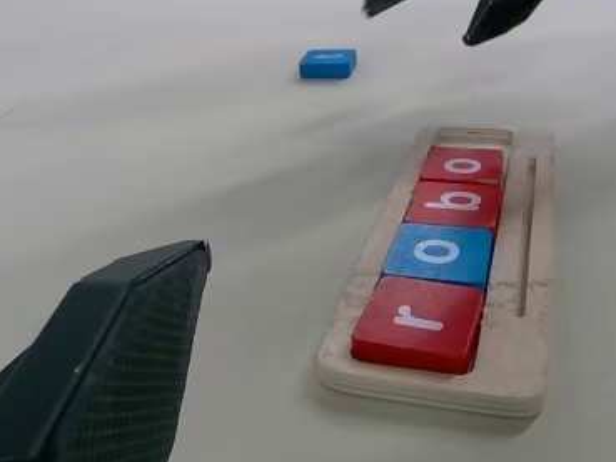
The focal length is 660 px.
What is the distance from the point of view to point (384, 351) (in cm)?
17.7

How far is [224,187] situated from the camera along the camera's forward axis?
28.9cm

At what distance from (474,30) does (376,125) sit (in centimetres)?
6.7

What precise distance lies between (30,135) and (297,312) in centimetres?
23.1

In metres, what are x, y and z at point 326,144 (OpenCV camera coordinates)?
(0.009, -0.042, 0.319)

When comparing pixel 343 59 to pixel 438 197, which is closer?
pixel 438 197

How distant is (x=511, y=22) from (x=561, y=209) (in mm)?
101

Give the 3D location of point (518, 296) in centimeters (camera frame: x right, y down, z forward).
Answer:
(6.4, 2.0, 19.4)

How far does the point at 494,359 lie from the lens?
0.172 meters

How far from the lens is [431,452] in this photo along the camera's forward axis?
158 millimetres

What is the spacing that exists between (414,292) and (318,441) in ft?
0.178

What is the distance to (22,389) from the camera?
65 mm

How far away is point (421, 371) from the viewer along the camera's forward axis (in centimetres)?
17.4

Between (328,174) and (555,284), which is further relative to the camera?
(328,174)

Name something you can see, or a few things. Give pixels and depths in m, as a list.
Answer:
- blue block (329, 65): 0.394 m

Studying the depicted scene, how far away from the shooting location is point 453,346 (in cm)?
17.2

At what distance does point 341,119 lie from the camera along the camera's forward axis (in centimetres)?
34.6
